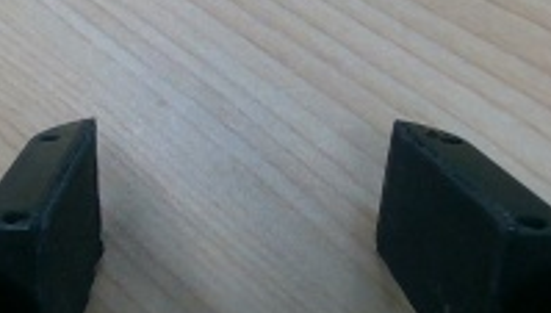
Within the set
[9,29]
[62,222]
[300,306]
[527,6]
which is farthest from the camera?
[527,6]

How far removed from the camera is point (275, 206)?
0.113 metres

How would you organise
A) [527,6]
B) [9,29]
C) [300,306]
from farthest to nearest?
[527,6], [9,29], [300,306]

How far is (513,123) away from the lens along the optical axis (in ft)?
0.425

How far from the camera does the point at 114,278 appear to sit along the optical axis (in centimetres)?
10.2

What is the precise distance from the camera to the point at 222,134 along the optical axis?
11.9 centimetres

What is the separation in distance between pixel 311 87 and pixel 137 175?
0.041 m

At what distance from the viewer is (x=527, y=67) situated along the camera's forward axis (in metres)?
0.137

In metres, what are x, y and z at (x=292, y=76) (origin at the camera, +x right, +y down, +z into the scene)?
(0.003, -0.017, 0.128)

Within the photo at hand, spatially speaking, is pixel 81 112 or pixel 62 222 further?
pixel 81 112

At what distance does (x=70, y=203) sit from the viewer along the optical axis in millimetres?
75

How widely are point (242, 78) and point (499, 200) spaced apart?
0.213 feet

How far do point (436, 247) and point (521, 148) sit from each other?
0.054m

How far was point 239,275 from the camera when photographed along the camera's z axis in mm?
106

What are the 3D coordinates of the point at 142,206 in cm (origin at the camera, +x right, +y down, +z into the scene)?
(-2.5, 0.9, 11.0)

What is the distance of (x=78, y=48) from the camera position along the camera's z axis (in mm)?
125

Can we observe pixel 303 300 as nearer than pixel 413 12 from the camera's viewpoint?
Yes

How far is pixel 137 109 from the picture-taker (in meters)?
0.120

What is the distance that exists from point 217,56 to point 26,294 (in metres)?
0.076

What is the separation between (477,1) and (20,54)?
4.07 inches

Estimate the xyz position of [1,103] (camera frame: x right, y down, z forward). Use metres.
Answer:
(-0.056, -0.011, 0.116)

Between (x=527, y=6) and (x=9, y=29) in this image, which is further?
(x=527, y=6)

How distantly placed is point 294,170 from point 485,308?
0.168ft
